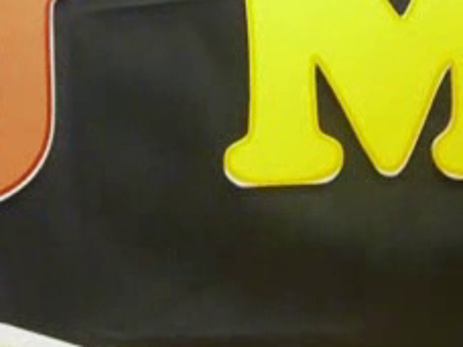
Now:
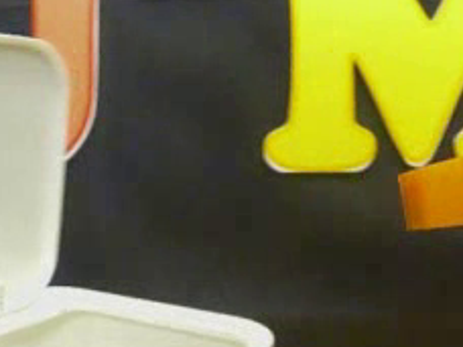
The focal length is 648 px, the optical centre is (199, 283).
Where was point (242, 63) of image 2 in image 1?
[200, 73]
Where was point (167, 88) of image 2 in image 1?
[125, 102]
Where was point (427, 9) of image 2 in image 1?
[396, 3]
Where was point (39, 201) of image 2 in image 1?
out of view
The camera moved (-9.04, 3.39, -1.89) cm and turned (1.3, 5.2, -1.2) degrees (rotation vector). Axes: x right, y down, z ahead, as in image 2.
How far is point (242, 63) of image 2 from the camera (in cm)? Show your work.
Same point in image 1: (200, 73)
Lens distortion: too large to triangulate
Depth ≈ 61.4 cm
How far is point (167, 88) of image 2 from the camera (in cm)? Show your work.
Same point in image 1: (125, 102)
Lens distortion: too large to triangulate
Depth ≈ 62.2 cm
